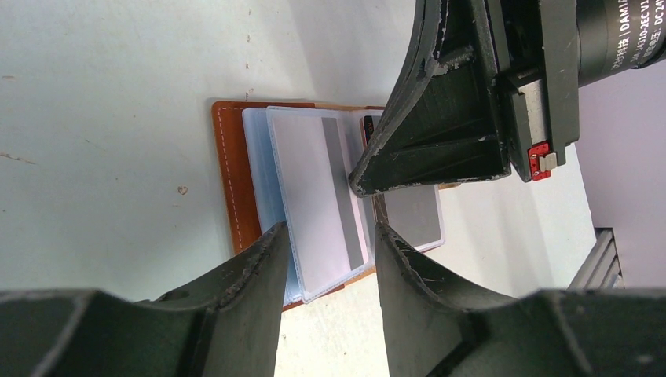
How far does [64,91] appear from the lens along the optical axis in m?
0.124

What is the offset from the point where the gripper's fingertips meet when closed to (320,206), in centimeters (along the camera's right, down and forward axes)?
(-0.6, -0.9, 2.7)

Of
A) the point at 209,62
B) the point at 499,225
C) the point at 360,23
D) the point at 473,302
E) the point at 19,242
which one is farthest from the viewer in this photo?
the point at 499,225

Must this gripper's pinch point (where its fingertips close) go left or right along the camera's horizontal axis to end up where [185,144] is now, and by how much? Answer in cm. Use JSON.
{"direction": "left", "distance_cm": 6.4}

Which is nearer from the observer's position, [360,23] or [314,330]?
[314,330]

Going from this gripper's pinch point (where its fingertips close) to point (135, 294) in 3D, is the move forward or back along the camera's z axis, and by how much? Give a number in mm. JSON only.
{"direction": "back", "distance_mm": 18}

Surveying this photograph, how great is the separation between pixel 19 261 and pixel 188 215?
5.6 cm

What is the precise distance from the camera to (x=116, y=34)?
0.136m

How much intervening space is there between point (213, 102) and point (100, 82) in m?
0.044

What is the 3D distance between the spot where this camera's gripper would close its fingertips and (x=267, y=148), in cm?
4.9

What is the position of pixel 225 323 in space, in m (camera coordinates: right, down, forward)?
(-0.020, 0.024, 0.060)

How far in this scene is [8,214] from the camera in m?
0.112

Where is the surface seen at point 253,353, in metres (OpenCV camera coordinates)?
(-0.019, 0.039, 0.080)

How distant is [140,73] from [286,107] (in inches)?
2.55

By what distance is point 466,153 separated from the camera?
6.50 inches

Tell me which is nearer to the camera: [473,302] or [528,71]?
[473,302]

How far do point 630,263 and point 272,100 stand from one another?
2.120 ft

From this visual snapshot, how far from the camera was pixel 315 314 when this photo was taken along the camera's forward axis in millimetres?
182

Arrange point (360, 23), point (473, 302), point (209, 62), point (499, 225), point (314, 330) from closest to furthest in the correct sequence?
point (473, 302) → point (209, 62) → point (314, 330) → point (360, 23) → point (499, 225)

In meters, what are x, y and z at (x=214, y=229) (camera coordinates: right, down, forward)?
(-0.055, 0.018, 0.153)

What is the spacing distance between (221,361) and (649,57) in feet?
0.569

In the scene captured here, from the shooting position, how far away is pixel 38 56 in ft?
0.395

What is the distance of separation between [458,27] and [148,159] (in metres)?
0.133

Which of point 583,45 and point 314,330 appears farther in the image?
point 314,330

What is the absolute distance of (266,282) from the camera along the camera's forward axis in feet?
0.313

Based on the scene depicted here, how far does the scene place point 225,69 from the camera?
0.164 metres

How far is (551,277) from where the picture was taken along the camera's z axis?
0.381 metres
